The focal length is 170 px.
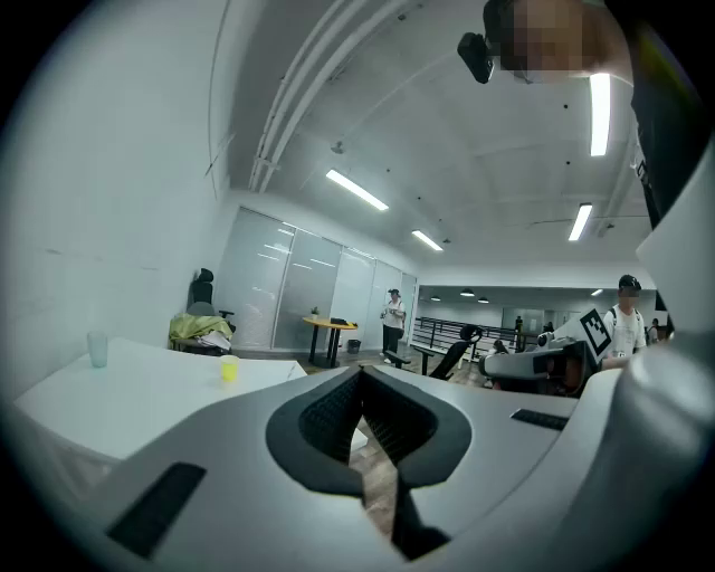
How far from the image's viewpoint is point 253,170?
1773 mm

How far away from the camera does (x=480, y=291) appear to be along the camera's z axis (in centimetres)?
494.5

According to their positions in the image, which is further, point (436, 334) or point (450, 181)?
point (436, 334)

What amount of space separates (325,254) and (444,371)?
106.92 inches

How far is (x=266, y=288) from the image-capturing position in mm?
2513

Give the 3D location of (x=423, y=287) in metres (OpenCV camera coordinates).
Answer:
(2.250, 0.061, 5.511)

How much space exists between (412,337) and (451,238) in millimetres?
3246

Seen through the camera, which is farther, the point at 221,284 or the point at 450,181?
the point at 450,181

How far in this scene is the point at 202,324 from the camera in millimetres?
1317

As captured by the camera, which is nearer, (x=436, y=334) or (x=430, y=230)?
(x=430, y=230)

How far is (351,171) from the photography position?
2.76 metres

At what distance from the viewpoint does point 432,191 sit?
9.661ft

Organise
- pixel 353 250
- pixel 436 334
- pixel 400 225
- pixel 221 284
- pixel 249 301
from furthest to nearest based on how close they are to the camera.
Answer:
pixel 436 334 → pixel 400 225 → pixel 353 250 → pixel 249 301 → pixel 221 284

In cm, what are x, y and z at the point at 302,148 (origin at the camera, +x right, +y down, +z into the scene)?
(-87.1, -216.8, 214.2)

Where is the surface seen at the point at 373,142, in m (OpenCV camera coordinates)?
(0.245, -2.209, 2.127)

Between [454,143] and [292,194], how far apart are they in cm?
276.9

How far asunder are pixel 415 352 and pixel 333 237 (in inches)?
137.26

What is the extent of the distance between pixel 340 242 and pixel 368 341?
229.6 centimetres

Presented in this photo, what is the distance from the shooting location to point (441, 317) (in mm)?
5580

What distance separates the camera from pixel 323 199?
3.08m

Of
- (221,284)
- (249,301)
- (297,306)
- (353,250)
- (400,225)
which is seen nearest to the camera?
(221,284)

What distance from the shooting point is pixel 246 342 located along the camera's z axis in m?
2.28

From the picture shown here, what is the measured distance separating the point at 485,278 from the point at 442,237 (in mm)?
1637
